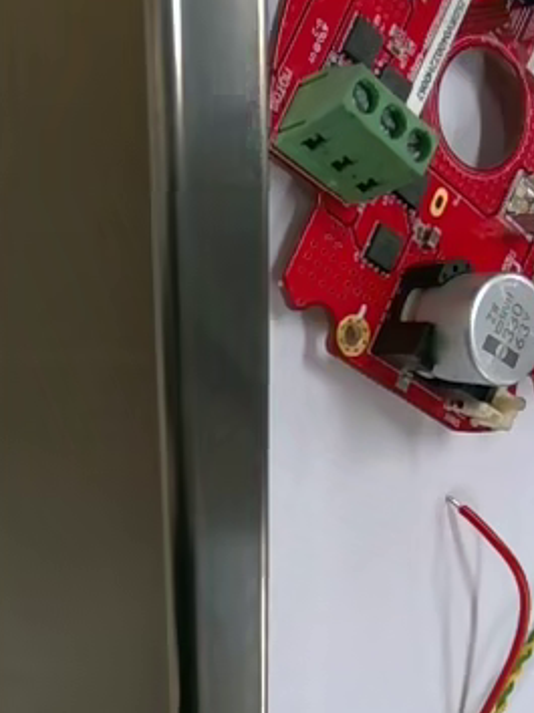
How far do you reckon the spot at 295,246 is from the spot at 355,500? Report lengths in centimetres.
5.5
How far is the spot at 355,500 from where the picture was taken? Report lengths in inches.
6.4
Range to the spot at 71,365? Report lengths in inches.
4.7
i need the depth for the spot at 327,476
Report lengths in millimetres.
157
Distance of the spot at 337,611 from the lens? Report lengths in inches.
6.5
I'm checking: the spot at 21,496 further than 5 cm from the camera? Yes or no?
Yes.
